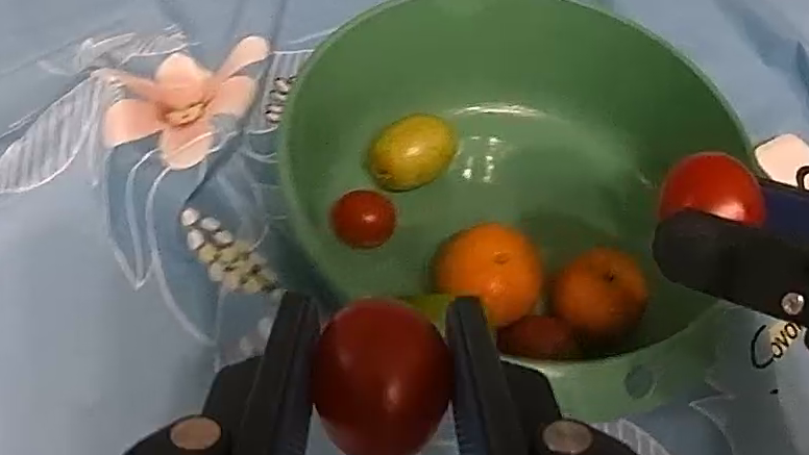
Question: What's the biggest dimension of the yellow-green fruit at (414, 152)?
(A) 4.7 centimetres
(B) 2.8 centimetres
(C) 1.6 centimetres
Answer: A

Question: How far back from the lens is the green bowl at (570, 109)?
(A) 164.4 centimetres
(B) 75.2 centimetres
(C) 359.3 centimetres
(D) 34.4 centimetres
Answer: D

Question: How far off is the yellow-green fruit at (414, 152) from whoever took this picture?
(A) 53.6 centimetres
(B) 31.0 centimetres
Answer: B

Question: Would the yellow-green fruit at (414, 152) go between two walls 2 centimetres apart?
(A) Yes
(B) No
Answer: B

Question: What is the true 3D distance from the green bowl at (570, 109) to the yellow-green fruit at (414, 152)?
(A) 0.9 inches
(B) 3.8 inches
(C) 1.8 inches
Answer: B

